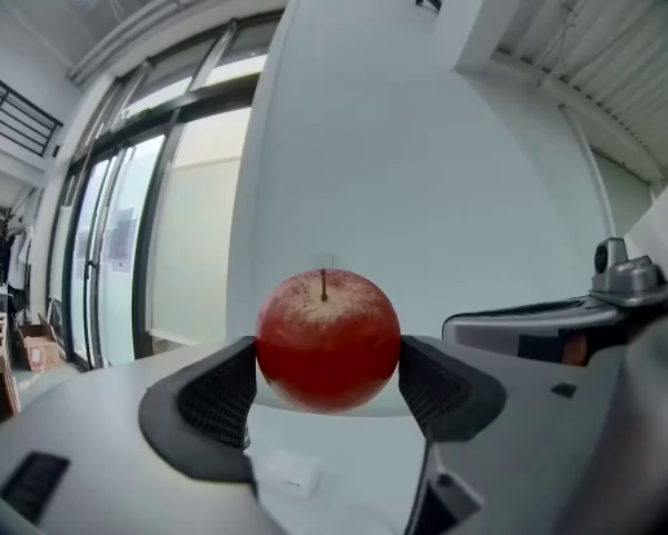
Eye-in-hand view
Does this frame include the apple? Yes
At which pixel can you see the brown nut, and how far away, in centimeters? No brown nut visible
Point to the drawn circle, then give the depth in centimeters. Drawn circle not found
